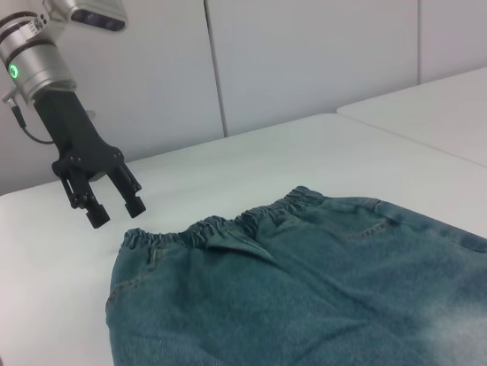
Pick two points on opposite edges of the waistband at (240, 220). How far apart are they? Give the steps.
Actual size ~ 22.6 cm
Endpoints: (143, 246), (328, 198)
Apparent size = sqrt((328 - 143)**2 + (246 - 198)**2) = 191 px
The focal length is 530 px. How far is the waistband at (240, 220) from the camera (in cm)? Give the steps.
Depth = focal length * actual size / apparent size = 530 * 22.6 / 191 = 62.7 cm
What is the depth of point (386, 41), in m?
0.98
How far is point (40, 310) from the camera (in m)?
0.53
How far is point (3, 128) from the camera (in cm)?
84.7
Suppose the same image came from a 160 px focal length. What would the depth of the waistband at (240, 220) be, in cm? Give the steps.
Depth = focal length * actual size / apparent size = 160 * 22.6 / 191 = 18.9 cm
